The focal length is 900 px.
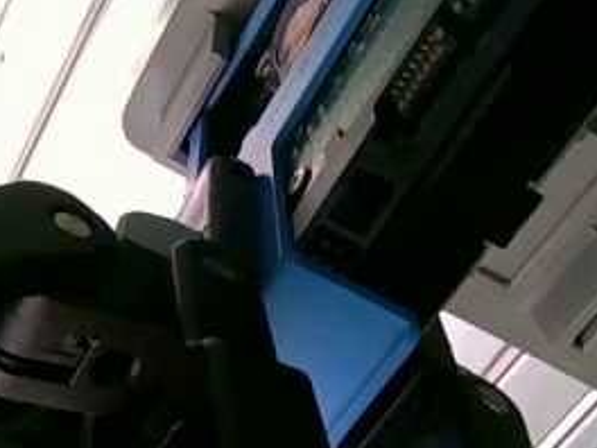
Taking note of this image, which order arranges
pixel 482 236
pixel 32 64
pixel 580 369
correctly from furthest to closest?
1. pixel 580 369
2. pixel 32 64
3. pixel 482 236

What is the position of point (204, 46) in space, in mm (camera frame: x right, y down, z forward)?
(-26, -49, 253)

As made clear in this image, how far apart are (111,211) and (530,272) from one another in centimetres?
13.6

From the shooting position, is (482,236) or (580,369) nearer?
(482,236)

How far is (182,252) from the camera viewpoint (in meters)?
0.116

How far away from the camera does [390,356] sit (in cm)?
12.8

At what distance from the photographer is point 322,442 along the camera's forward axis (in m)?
0.088

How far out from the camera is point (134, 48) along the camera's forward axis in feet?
0.880

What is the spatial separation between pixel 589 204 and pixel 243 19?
119mm

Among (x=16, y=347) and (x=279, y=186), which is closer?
(x=16, y=347)

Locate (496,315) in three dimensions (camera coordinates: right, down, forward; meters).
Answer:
(0.066, 0.031, 0.304)

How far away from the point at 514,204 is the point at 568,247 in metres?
0.182

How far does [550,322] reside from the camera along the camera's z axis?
0.292 m

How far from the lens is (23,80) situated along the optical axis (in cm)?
27.0

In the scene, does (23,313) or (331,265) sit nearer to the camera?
(23,313)

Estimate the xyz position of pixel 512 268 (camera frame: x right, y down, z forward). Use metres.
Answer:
(0.068, 0.015, 0.291)

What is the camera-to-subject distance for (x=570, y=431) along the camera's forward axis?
1.115 feet

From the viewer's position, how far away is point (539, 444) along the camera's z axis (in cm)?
34.4

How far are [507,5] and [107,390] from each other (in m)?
0.068

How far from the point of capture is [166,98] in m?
0.263

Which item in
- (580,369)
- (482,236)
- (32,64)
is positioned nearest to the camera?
(482,236)

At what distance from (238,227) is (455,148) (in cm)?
3.4
